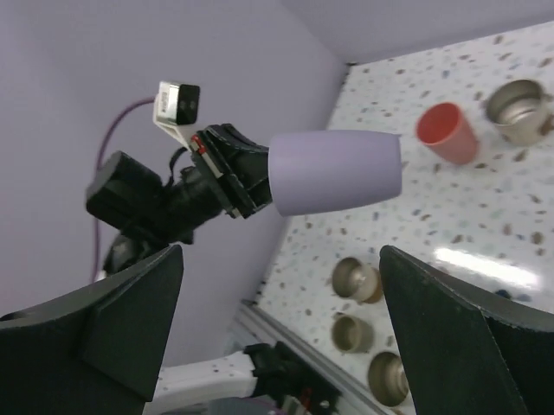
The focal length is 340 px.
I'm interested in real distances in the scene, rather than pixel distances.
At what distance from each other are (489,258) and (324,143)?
15.58 inches

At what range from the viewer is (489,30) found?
655 mm

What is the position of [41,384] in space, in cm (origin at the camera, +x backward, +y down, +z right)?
(-6.7, 3.4, -4.8)

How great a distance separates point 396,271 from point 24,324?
110mm

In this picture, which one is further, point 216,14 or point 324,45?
point 324,45

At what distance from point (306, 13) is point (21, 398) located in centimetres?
94.4

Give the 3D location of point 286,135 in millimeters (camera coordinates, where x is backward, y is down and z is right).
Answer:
(-295, -67, 3)

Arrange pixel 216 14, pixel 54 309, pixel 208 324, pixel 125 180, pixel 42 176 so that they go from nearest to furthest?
1. pixel 54 309
2. pixel 125 180
3. pixel 42 176
4. pixel 216 14
5. pixel 208 324

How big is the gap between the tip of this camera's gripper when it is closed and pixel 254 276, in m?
0.810

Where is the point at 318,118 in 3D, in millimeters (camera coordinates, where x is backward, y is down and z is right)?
(-965, -269, 97)

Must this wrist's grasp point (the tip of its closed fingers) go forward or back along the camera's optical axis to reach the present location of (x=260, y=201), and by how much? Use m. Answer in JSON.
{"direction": "forward", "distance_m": 0.197}

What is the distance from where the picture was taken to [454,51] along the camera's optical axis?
0.704 meters

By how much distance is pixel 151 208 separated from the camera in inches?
14.26

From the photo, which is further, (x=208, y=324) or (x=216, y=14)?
(x=208, y=324)

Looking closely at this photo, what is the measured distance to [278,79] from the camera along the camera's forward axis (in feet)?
2.851

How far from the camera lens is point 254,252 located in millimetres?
922

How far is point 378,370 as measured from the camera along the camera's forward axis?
52.9 centimetres

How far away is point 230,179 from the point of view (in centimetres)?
33.8

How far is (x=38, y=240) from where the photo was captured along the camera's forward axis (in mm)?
630

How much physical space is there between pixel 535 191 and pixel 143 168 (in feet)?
1.797

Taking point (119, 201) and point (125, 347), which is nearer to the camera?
point (125, 347)

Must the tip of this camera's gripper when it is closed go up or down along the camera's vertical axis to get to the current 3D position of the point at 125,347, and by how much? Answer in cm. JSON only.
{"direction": "down", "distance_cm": 2.2}

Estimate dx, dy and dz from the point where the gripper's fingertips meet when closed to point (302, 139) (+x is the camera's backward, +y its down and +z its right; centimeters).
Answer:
(-13.7, -7.9, 1.7)

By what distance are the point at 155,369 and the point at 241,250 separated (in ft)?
2.571

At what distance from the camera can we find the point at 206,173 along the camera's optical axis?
0.339 m

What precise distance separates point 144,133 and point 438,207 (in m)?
0.599

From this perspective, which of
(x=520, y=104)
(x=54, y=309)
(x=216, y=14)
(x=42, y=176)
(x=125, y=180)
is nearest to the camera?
(x=54, y=309)
